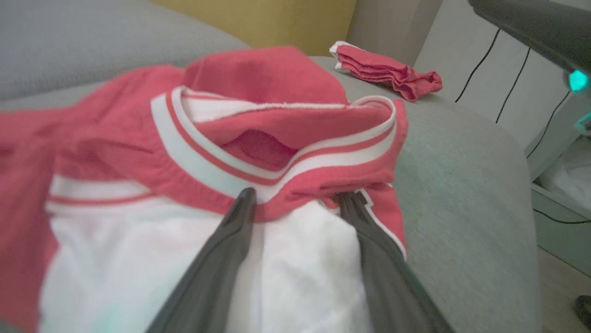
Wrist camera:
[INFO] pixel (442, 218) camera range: 0.19 m
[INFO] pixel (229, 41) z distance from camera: 0.60 m
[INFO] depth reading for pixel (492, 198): 0.23 m
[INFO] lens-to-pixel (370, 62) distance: 0.38 m
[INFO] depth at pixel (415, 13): 0.65 m
